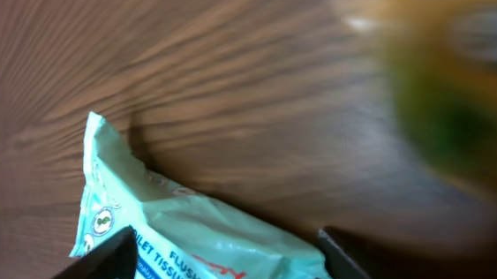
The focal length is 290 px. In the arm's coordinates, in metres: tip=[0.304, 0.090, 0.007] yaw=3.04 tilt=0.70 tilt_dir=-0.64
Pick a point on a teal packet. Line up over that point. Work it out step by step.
Teal packet: at (216, 254)
Spot straight below the gripper: (236, 236)
Gap right in the image ≈ -0.005 m
Gap up in the image ≈ -0.007 m
Image right, in the arm's axes = (cos(yaw), sin(yaw)) = (cos(3.04), sin(3.04)) = (-0.995, 0.101)
Image up, in the arm's axes = (-sin(yaw), cos(yaw)) = (-0.101, -0.995)
Move = gap right × image right + gap up × image up = -0.005 × (-0.995, 0.101) + (-0.007) × (-0.101, -0.995) = (0.006, 0.006) m
Goal = tip + move = (0.304, 0.090) + (0.006, 0.006) = (0.310, 0.096) m
Length of the move = √(0.006² + 0.006²) = 0.008 m
Already lined up (within 0.02 m)? 0.008 < 0.02, so yes
